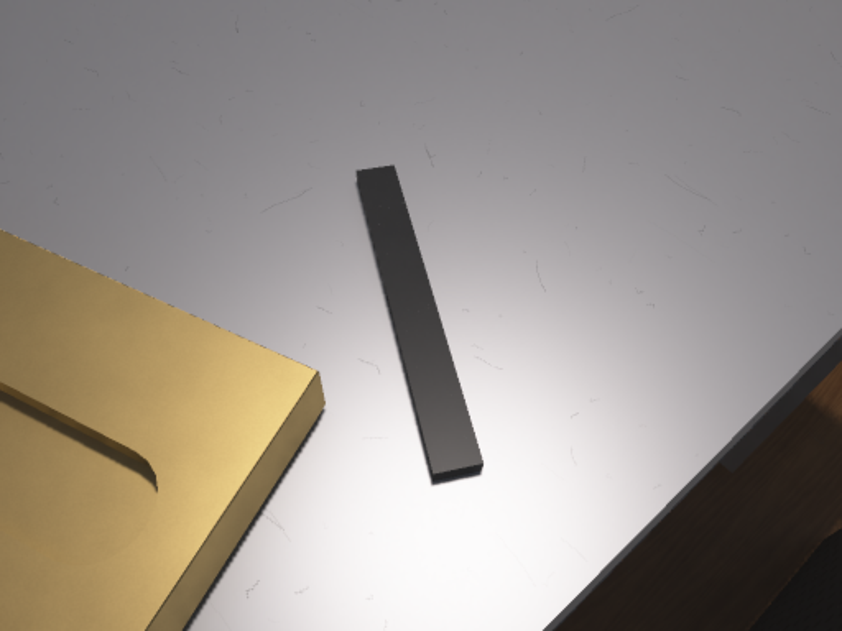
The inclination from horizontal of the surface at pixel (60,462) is 0 degrees.
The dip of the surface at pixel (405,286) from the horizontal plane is 0 degrees.
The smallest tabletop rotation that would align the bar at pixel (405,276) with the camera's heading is 14 degrees.
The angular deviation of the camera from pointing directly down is 35 degrees.
